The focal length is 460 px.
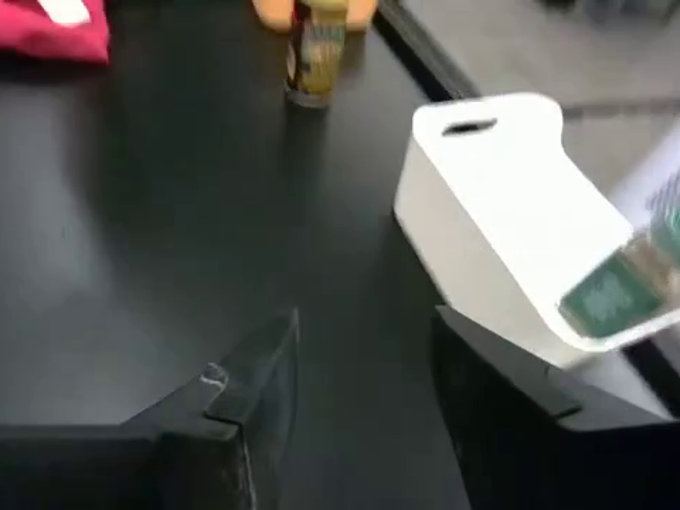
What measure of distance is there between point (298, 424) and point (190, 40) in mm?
411

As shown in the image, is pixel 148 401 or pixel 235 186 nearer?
pixel 148 401

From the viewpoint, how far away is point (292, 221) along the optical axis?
0.357 metres

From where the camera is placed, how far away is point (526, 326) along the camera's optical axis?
0.264 m

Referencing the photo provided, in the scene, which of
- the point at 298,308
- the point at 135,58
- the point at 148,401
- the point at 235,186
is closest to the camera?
the point at 148,401

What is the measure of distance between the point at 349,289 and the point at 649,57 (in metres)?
3.213

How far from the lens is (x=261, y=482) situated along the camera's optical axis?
70 millimetres

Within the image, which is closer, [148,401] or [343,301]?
[148,401]

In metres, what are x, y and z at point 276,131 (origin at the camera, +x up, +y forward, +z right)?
(0.112, 0.417, -0.057)

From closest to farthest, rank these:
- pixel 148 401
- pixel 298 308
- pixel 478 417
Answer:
pixel 478 417, pixel 148 401, pixel 298 308

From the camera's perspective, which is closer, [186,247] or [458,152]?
[186,247]

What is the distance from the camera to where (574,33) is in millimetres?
2728

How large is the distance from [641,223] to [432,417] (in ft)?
4.384

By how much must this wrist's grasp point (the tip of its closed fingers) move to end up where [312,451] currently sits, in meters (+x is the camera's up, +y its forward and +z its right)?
(-0.093, 0.151, -0.024)

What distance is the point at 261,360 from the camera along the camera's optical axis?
0.252ft

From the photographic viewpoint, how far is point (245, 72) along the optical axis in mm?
463

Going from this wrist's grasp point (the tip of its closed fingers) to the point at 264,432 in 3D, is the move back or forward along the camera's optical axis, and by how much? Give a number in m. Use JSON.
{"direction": "back", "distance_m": 0.040}

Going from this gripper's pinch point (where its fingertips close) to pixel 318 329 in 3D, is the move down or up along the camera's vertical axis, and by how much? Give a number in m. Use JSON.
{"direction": "down", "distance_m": 0.031}

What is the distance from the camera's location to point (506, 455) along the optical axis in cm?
7.1

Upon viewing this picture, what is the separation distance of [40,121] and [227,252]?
7.98 inches

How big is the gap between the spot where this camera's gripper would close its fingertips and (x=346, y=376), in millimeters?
190

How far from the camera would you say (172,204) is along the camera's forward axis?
344 mm

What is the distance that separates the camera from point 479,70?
2.256 meters

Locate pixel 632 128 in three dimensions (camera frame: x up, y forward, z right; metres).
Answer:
(0.598, 2.186, 1.379)

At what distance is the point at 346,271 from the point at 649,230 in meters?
0.193

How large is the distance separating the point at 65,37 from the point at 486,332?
0.462m

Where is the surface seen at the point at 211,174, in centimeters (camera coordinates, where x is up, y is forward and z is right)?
(6.5, 37.0, -10.4)
